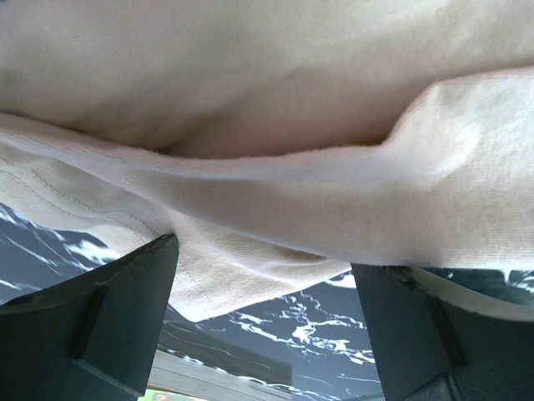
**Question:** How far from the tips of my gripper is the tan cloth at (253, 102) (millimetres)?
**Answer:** Roughly 69 millimeters.

